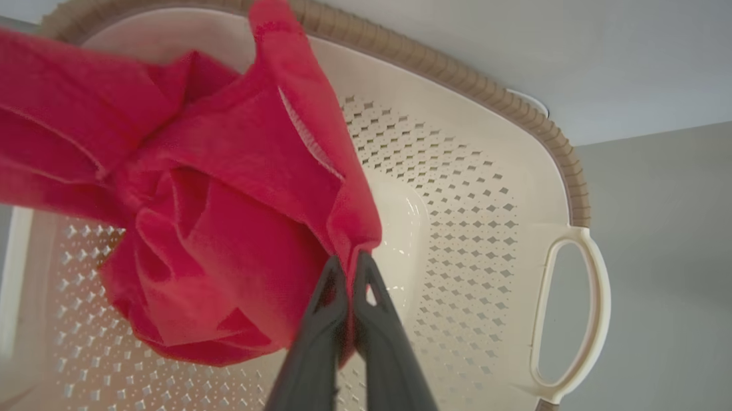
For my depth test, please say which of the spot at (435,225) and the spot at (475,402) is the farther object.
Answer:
the spot at (435,225)
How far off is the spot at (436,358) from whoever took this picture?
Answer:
23.0 cm
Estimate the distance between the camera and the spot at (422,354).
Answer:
23.8 cm
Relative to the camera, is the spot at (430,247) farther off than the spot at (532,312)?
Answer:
yes
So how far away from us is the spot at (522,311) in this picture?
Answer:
20.1 cm
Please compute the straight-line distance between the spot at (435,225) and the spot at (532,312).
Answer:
9.5 cm
